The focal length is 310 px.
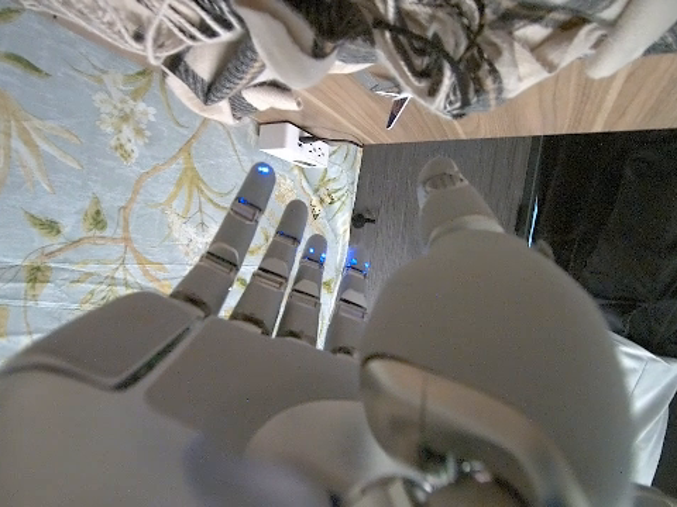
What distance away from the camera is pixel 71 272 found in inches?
14.61

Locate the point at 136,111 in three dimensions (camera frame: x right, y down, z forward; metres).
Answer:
(-0.275, -0.177, 0.417)

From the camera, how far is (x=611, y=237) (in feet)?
3.21

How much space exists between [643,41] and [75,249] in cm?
55.7

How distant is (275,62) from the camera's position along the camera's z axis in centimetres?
17.4

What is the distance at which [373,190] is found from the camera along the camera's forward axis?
194.1cm

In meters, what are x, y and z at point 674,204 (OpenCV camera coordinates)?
(0.880, -0.116, 0.875)

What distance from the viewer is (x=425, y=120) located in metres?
0.49

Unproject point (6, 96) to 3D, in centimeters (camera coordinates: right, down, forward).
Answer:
(-34.4, -15.0, 31.2)

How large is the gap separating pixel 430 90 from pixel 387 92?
0.742 feet

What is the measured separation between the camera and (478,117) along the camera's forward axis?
17.95 inches

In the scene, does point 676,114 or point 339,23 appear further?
point 676,114

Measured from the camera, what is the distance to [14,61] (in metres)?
0.32

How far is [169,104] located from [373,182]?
5.131 feet

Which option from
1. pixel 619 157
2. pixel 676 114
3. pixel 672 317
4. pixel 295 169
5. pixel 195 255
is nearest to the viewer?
pixel 676 114

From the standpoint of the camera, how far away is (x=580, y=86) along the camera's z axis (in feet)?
1.14

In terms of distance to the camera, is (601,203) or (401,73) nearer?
(401,73)

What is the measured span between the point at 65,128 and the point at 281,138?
0.31 m

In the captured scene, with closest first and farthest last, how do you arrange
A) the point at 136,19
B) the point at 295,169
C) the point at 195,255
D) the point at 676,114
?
the point at 136,19
the point at 676,114
the point at 195,255
the point at 295,169

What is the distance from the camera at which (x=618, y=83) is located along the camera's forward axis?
0.33m

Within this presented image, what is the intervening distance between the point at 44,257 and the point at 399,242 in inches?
65.97

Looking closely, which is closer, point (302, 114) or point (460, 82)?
point (460, 82)

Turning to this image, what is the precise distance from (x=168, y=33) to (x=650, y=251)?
3.928 ft
